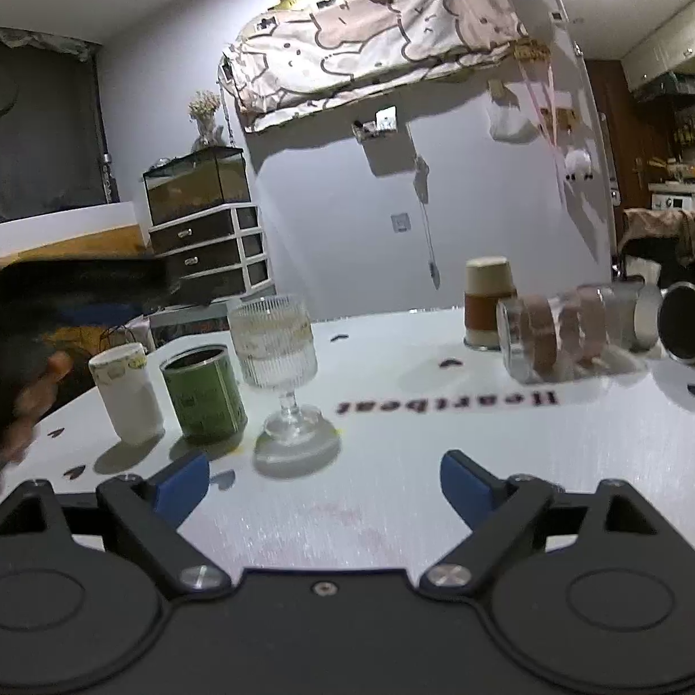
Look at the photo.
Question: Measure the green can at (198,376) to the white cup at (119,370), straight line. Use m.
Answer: 0.091

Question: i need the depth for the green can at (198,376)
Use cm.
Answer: 38.5

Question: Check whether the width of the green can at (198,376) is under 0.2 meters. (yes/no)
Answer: yes

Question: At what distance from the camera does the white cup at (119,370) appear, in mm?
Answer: 395

